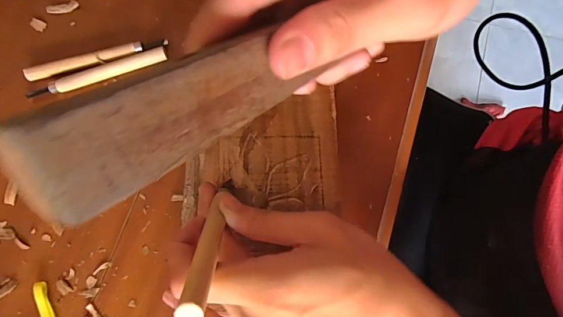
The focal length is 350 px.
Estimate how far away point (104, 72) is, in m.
0.313
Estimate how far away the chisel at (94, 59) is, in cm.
32.0
